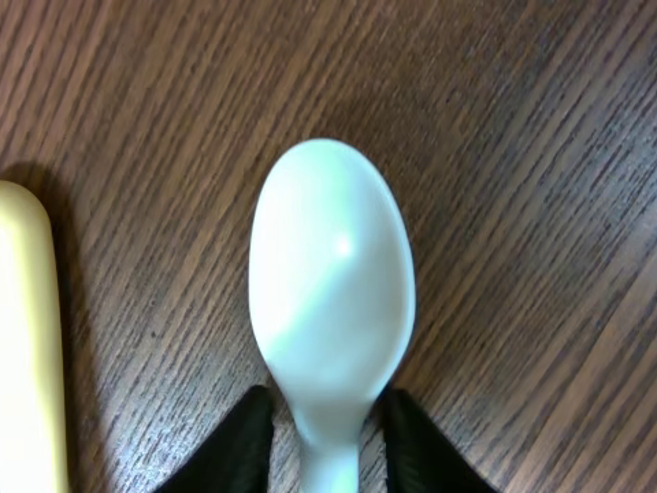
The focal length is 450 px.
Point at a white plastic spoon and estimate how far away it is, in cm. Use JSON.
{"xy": [333, 285], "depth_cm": 8.7}
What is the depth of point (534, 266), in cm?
9.4
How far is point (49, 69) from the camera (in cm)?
10.0
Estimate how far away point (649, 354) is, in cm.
9.4
